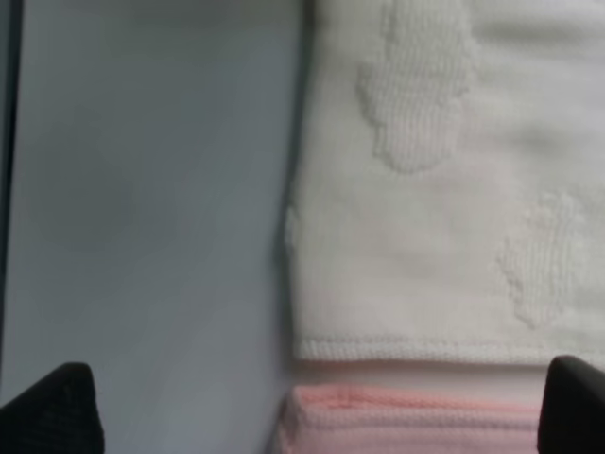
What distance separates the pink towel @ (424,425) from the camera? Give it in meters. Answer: 0.166 m
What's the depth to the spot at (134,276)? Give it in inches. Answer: 6.5 in
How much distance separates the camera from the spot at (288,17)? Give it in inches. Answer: 6.1 in
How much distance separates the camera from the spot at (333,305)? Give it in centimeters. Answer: 16.1 cm
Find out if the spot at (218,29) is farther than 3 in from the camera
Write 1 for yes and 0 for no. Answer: 1
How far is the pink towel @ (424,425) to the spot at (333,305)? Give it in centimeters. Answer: 4.4 cm
